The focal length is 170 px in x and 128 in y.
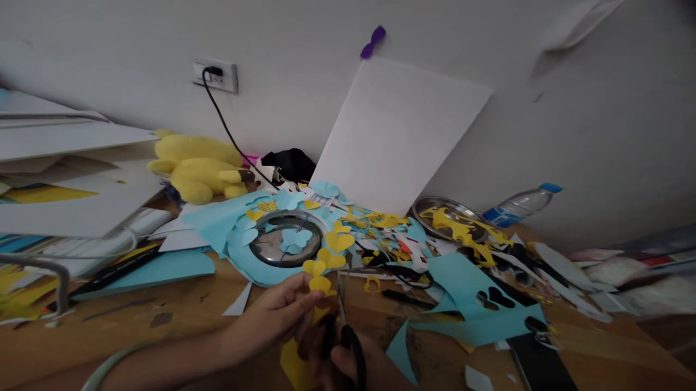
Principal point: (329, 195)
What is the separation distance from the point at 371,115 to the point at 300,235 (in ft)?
1.17

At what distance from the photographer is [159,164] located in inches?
13.21

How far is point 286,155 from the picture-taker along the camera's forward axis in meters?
0.47

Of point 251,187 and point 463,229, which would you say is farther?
point 251,187

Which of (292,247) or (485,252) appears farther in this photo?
(485,252)

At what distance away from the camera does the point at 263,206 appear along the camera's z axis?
323mm

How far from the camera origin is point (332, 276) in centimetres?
30.1

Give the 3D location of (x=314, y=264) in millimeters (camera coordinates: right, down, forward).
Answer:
(-24, 142, 269)

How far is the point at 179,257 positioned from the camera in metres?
0.28

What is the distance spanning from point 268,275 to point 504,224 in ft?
1.90

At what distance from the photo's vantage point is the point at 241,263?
24.9 cm

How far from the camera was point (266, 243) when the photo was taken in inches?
11.97

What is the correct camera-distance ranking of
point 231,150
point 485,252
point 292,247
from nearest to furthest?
point 292,247, point 485,252, point 231,150

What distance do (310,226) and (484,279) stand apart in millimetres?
356

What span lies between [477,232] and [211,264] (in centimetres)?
56.9

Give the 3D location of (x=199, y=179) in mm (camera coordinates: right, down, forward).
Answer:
(-264, -42, 350)

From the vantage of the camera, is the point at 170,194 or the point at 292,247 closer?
the point at 292,247

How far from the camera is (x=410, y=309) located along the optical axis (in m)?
0.28

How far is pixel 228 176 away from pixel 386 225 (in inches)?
15.45

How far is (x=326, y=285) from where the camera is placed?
7.84 inches

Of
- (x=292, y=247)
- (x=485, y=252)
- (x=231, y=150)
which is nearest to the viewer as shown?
(x=292, y=247)

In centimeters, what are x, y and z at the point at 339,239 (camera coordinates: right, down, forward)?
(1.7, 10.5, 30.9)

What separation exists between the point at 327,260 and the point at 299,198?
16.0 centimetres
